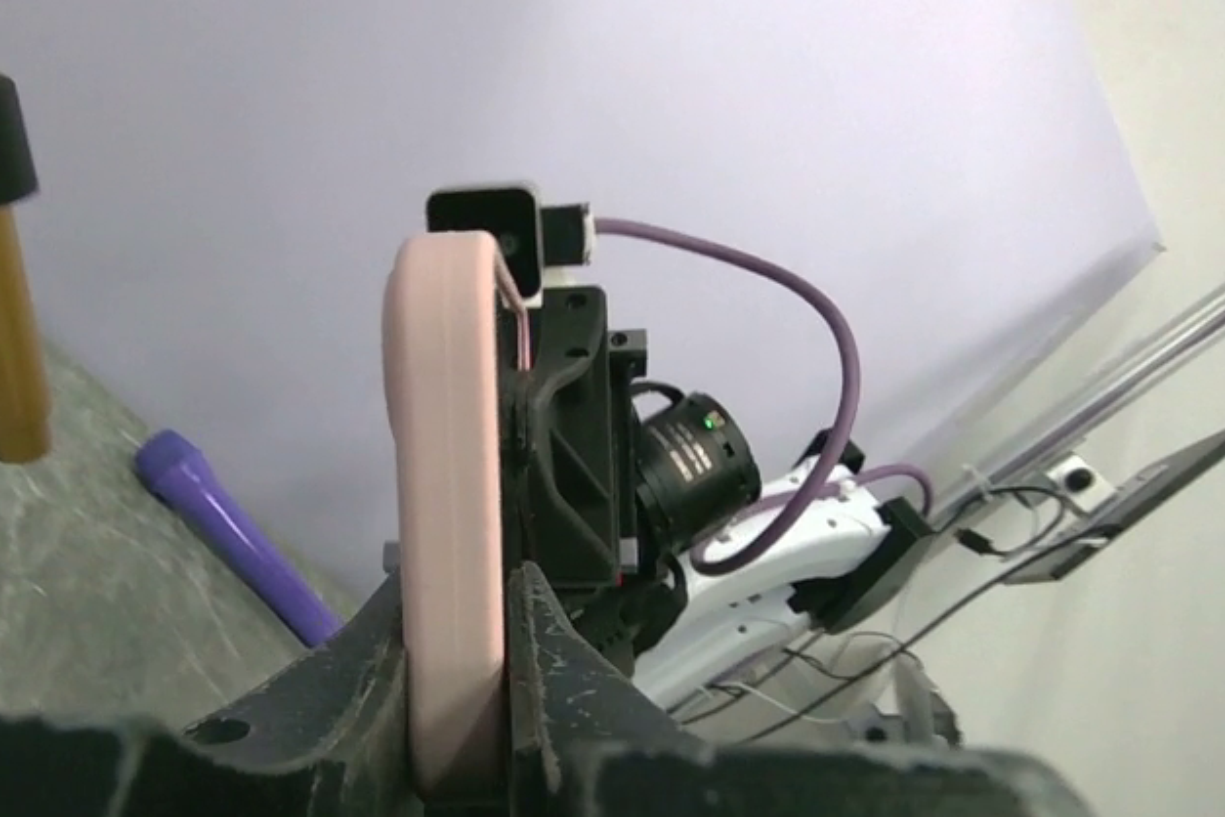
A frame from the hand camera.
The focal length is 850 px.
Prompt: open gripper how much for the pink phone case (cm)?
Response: 1.2

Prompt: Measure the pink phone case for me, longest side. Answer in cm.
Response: 6.8

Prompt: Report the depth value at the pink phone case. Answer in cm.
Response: 10.0

